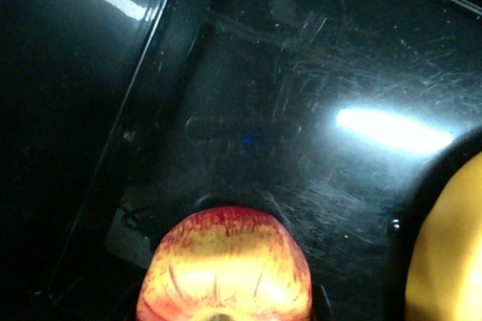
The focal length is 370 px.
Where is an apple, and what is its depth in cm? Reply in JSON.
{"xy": [223, 308], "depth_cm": 11.9}
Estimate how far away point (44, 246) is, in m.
0.166
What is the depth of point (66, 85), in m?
0.130
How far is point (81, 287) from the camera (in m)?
0.186
